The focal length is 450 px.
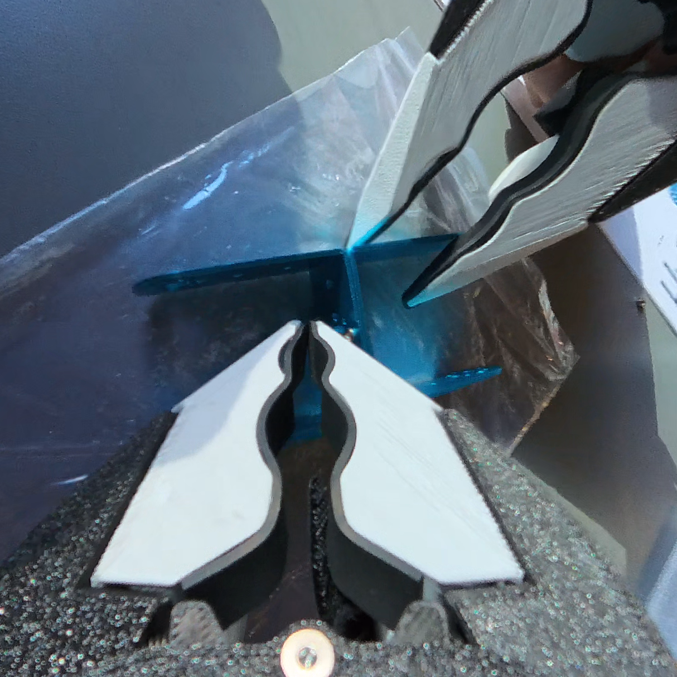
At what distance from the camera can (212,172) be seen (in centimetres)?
15.4

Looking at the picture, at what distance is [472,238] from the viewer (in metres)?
0.160

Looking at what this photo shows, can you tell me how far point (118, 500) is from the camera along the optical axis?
71 mm

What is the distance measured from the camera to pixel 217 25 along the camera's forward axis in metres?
0.159

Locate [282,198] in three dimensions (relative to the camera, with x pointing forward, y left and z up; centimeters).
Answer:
(16.6, 2.1, 5.0)

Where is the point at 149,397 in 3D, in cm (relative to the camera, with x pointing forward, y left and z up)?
(13.6, 6.0, -1.9)

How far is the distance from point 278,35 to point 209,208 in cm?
7.2

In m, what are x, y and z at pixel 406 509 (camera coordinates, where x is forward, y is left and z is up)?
(0.073, -0.011, -0.029)

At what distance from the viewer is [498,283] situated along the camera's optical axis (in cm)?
21.7

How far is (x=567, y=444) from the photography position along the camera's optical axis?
0.763 feet

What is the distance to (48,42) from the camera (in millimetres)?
132

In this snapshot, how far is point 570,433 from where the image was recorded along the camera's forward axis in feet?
0.768

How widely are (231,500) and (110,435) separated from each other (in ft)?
0.249

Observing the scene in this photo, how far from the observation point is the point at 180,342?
0.143 metres

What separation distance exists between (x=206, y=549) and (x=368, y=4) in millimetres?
212
